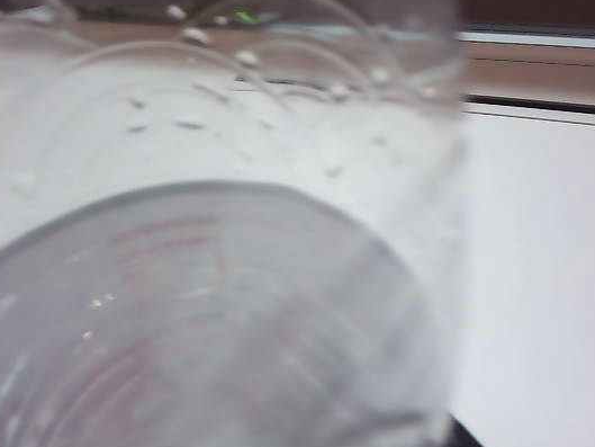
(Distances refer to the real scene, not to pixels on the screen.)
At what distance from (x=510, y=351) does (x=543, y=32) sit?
1.201 feet

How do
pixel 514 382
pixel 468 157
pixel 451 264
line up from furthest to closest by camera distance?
pixel 468 157, pixel 451 264, pixel 514 382

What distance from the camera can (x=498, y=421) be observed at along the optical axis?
0.185 metres

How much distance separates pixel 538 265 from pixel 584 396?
0.237 feet

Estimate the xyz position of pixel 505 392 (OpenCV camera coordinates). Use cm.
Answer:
(7.8, 6.3, 19.4)

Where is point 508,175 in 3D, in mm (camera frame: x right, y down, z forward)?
(127, -29, 312)

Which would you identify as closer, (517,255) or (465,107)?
(517,255)

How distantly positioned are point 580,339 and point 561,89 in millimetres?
259

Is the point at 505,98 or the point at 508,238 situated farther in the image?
the point at 505,98

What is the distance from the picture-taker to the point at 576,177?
30.5 centimetres

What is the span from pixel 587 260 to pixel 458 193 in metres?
0.077

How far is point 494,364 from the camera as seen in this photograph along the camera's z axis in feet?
0.672

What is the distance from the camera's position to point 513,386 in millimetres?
196

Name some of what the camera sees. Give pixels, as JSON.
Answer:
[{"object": "blurred bottle wall", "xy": [190, 289]}]

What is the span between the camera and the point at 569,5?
0.440 meters

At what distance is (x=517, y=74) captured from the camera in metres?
0.432

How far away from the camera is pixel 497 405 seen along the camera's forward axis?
0.190 metres

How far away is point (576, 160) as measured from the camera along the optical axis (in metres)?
0.320
